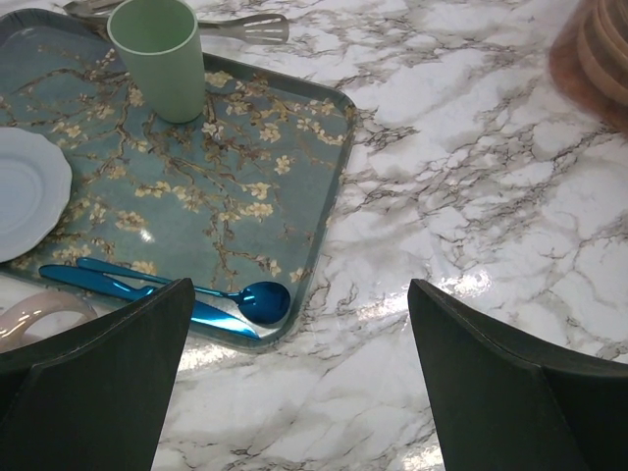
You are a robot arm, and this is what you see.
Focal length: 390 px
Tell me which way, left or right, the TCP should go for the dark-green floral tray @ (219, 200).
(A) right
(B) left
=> (B)
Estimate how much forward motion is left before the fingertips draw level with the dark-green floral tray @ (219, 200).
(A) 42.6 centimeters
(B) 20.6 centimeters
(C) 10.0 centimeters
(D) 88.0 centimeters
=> (B)
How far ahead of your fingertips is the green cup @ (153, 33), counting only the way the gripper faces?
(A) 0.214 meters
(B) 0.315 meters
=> (B)
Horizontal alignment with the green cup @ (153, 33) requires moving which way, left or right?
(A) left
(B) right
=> (A)
